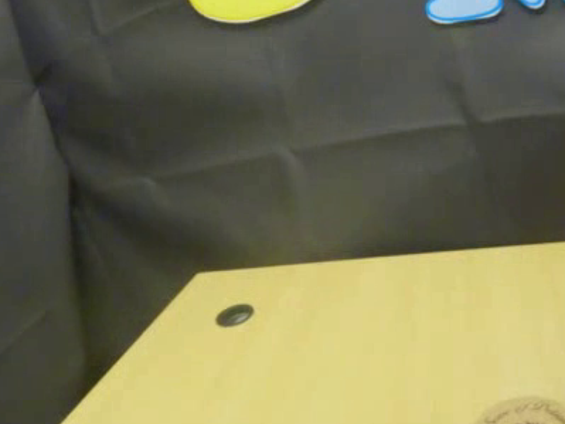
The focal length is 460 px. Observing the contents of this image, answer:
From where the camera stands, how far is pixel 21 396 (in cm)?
75.5

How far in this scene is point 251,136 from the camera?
2.574ft

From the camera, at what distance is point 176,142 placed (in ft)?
2.704

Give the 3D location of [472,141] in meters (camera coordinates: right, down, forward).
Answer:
(0.308, -0.141, 0.692)

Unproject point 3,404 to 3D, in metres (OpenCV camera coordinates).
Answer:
(-0.567, 0.416, 0.706)

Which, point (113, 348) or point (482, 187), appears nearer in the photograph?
point (482, 187)

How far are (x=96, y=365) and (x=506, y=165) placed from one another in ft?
3.356

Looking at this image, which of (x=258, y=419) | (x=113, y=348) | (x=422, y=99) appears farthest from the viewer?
(x=113, y=348)

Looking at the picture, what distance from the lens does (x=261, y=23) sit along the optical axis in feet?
2.354

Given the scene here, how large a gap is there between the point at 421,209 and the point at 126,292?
2.180 ft

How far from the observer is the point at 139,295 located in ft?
3.144

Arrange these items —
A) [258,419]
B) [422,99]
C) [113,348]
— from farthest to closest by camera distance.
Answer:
1. [113,348]
2. [422,99]
3. [258,419]

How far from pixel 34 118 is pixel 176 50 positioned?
15.39 inches

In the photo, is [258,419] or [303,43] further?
[303,43]

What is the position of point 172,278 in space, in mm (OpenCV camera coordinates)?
(-233, 155, 921)

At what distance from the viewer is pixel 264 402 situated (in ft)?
1.480

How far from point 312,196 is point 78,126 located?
51.4 cm

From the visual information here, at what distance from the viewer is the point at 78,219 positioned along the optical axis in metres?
0.943

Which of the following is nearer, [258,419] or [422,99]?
[258,419]

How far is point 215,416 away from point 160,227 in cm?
52.8

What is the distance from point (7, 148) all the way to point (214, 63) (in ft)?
1.560

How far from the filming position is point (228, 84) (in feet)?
2.507

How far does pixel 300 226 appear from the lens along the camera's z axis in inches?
32.04
